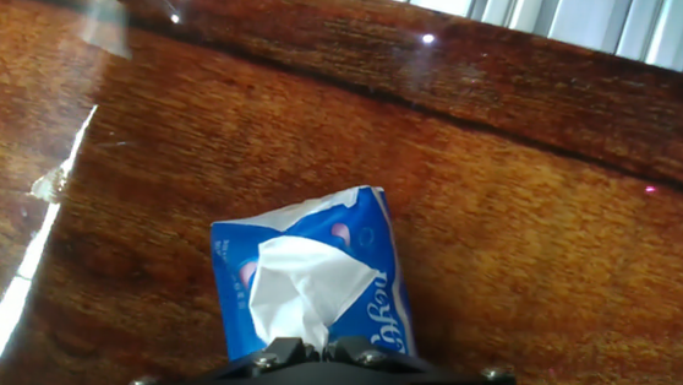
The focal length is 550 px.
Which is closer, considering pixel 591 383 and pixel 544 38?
pixel 591 383

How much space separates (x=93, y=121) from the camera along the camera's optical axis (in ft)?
1.201

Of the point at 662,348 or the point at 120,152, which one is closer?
the point at 662,348

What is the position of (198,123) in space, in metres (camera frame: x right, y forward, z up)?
(-0.092, 0.355, 0.045)

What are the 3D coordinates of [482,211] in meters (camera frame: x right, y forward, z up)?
(0.082, 0.324, -0.011)

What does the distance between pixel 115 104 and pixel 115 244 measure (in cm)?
9.2

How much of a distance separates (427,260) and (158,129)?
0.191 m

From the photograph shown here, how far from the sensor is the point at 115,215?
0.358 metres

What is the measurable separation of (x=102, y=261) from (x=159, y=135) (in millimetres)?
90

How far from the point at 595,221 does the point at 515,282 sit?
0.056 meters

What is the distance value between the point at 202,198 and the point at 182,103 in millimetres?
63

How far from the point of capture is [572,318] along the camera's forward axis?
0.312 metres

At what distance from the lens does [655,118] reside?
31.5cm

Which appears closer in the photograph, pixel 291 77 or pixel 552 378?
pixel 552 378

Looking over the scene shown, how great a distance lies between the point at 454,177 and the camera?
32.8 cm

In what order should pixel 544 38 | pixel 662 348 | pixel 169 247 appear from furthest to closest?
pixel 169 247
pixel 544 38
pixel 662 348

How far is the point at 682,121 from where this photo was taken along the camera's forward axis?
1.026 feet

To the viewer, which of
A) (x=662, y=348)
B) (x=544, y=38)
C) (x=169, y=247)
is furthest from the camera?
(x=169, y=247)

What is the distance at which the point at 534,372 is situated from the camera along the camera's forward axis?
312mm

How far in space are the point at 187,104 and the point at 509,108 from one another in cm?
20.1

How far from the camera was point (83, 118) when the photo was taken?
1.205 ft

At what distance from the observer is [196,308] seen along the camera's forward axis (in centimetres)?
34.5

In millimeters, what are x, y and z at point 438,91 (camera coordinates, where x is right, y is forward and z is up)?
(58, 334, 61)
